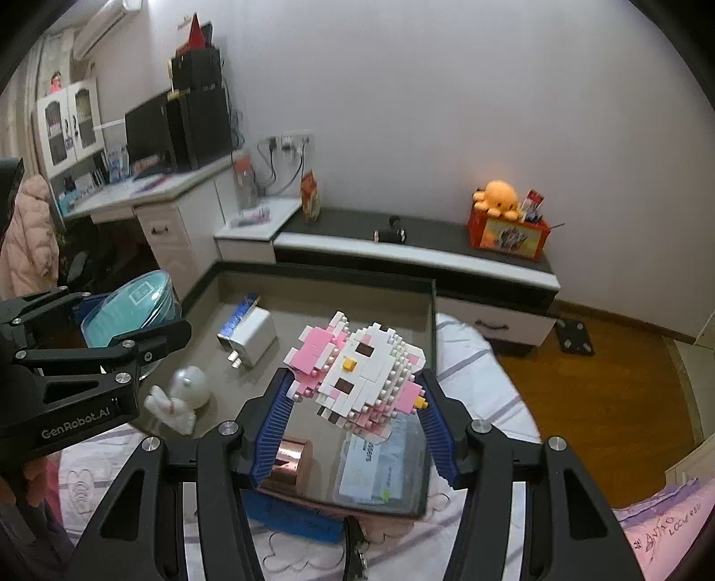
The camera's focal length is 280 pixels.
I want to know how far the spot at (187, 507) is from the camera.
Roughly 15.3 cm.
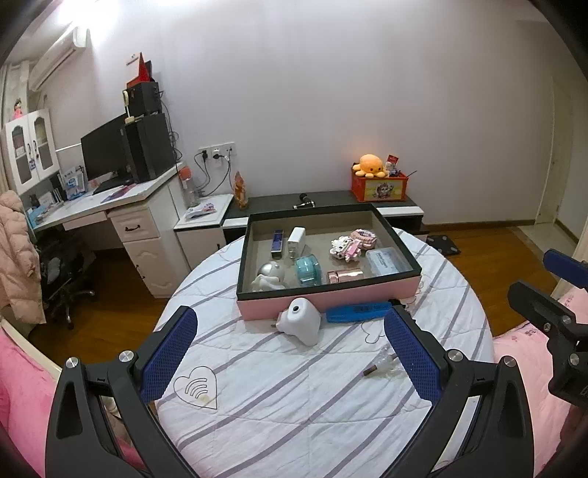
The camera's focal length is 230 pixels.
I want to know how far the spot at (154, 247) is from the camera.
Roughly 108.1 cm.
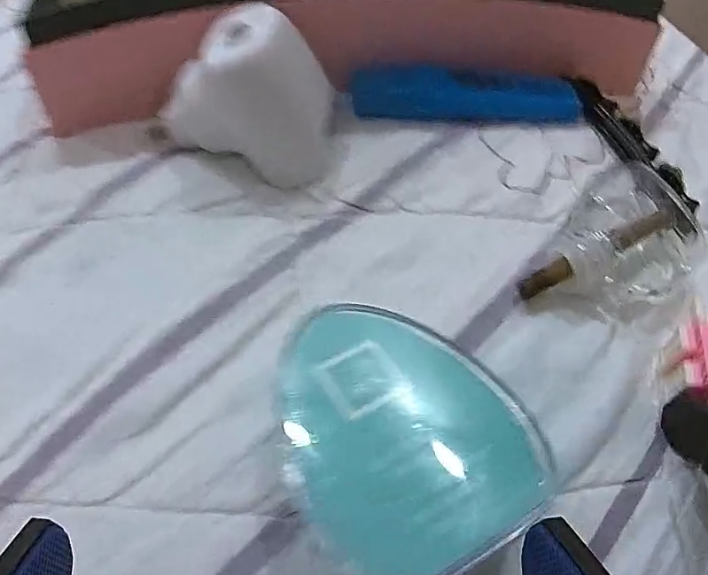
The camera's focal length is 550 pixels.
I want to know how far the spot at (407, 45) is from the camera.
Roughly 20.9 cm.
